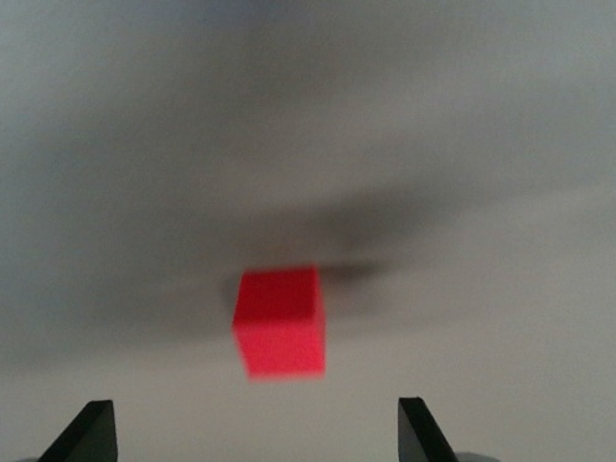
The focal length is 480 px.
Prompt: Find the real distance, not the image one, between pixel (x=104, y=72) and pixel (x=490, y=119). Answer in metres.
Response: Approximately 0.143 metres

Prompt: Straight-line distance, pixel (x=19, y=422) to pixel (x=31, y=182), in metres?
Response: Approximately 0.207 metres

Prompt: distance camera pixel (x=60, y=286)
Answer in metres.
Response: Approximately 0.238 metres

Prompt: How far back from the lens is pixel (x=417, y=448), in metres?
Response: Approximately 0.125 metres

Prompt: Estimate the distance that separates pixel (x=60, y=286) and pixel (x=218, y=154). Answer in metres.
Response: Approximately 0.118 metres

